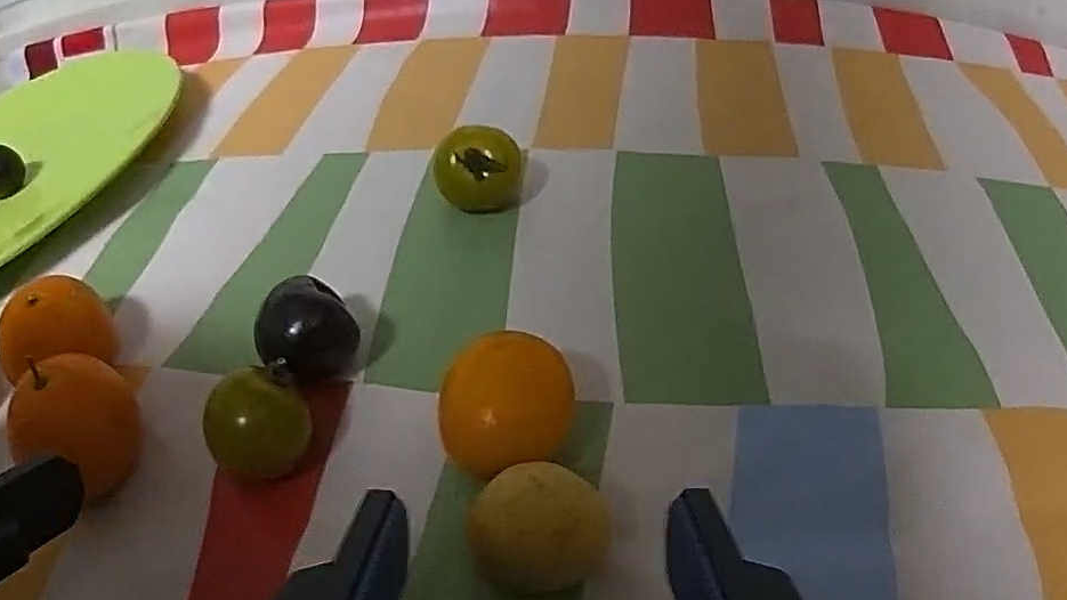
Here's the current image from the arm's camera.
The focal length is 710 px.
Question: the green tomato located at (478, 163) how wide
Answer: 0.030 m

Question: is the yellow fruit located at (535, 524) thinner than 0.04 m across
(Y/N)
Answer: Y

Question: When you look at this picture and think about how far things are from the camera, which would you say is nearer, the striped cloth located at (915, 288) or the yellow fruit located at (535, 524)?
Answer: the yellow fruit

